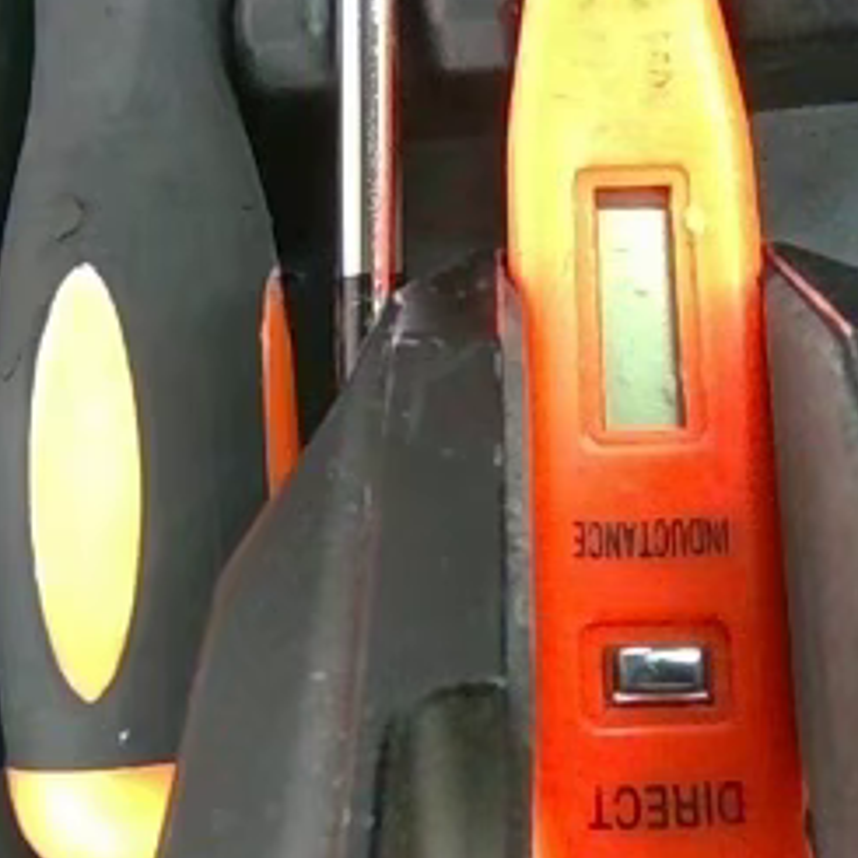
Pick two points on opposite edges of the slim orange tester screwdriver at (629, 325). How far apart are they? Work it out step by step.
Real size: about 1.6 cm
Endpoints: (525, 329), (763, 321)
Size in pixels = sqrt((763 - 525)^2 + (329 - 321)^2) = 238 px
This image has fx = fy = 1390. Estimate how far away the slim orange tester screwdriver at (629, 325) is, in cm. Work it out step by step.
Distance from the camera = focal length * real size / size in pixels = 1390 * 1.6 / 238 = 9.3 cm
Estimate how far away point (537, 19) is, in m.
0.099
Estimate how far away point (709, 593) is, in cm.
8.5
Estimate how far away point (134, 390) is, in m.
0.103
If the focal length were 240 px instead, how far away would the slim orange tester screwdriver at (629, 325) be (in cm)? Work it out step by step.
Distance from the camera = focal length * real size / size in pixels = 240 * 1.6 / 238 = 1.6 cm
